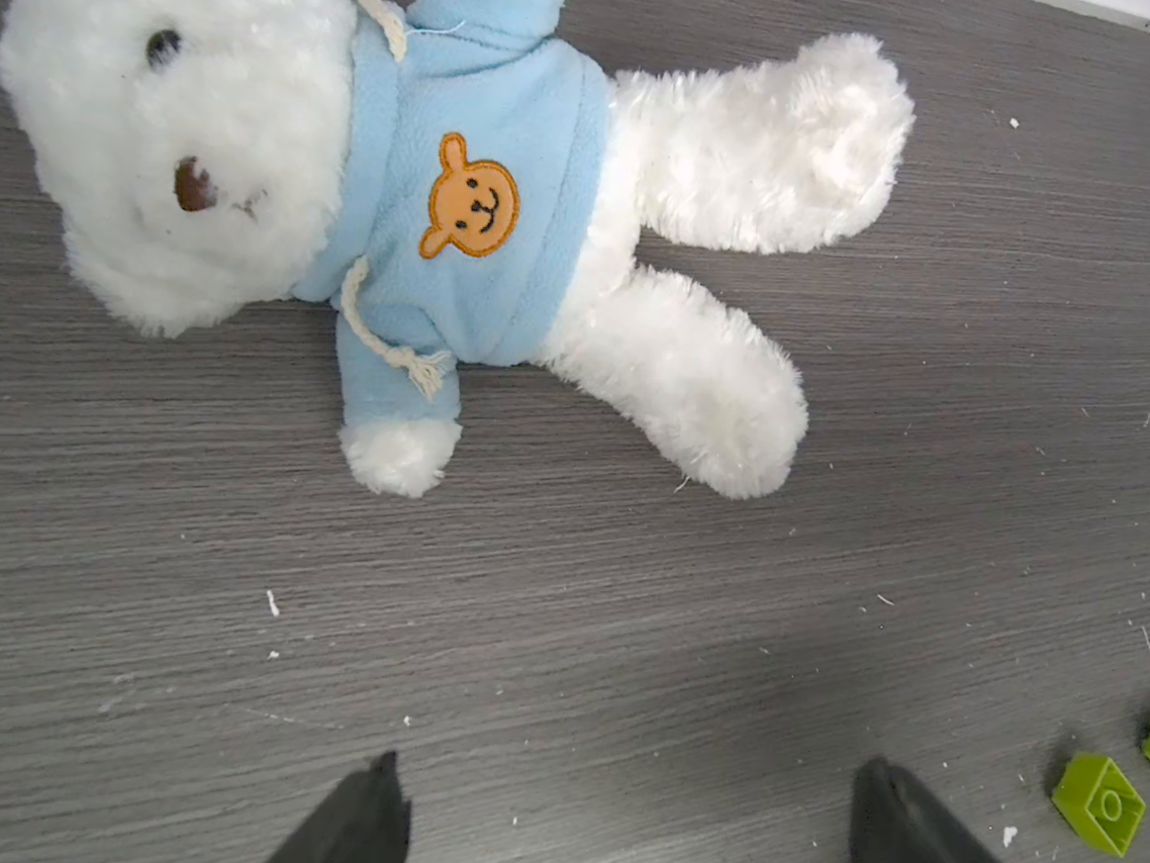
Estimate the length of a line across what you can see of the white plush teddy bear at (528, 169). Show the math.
Real span ≈ 28.7 cm
Endpoints: (36, 168), (893, 170)
Span in the image = √((893 - 36)² + (170 - 168)²) = 857 px
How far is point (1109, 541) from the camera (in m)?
0.42
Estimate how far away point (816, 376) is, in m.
0.37
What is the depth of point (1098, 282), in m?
0.47
